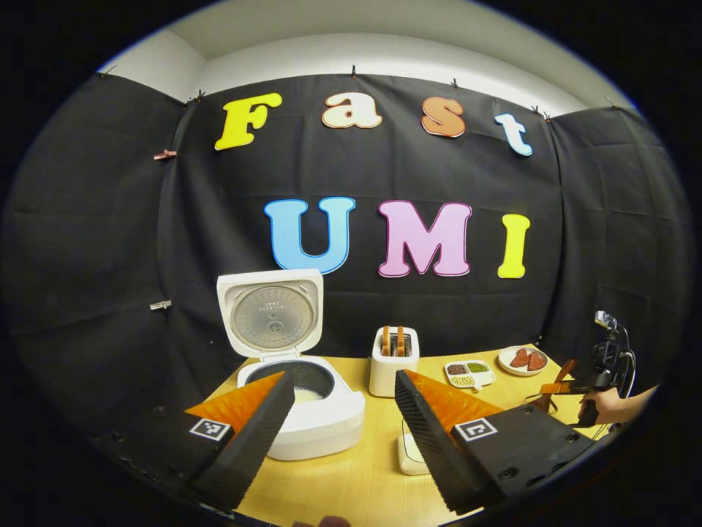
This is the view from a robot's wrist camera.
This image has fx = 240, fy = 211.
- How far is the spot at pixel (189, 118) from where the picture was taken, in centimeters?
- 72.4 cm
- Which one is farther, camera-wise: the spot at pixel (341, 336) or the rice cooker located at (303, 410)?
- The spot at pixel (341, 336)
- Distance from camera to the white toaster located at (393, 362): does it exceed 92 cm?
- No
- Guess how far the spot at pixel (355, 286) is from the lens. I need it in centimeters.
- 82.8 cm
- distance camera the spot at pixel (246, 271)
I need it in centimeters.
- 82.5 cm
